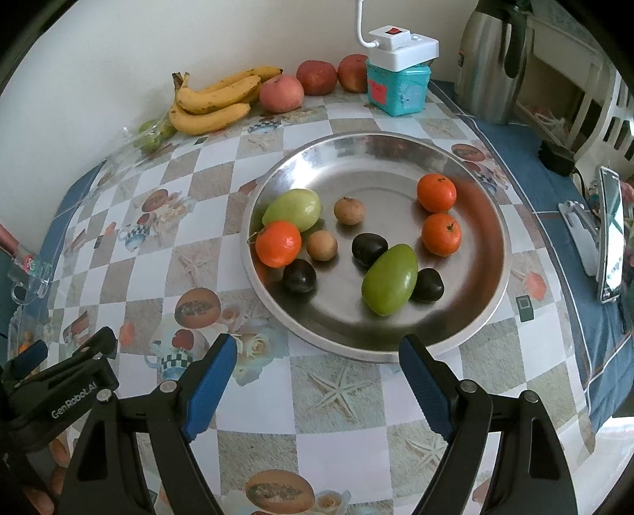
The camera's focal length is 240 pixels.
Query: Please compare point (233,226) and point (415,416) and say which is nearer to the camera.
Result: point (415,416)
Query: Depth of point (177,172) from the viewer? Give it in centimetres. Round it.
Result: 31 centimeters
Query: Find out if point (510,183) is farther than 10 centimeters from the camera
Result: yep
